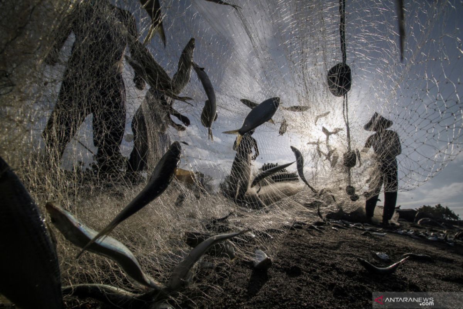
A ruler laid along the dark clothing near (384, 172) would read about 1.3 m.
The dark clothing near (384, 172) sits 3.9 m from the camera.
